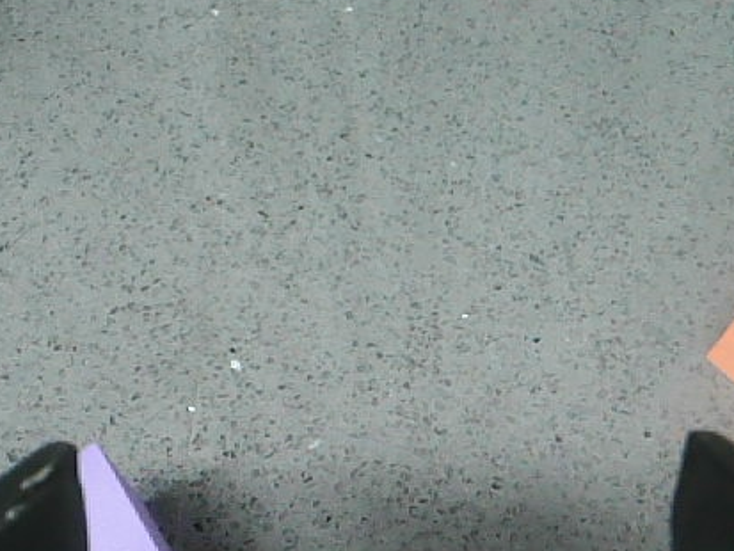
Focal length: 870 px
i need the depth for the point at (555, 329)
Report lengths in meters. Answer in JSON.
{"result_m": 0.32}
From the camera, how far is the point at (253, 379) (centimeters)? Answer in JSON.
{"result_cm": 30}
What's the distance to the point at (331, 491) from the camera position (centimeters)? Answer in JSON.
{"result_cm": 29}
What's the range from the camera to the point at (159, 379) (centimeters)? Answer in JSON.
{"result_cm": 30}
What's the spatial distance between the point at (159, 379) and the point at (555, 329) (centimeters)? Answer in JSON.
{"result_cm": 14}
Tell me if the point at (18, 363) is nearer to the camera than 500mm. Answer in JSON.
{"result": true}
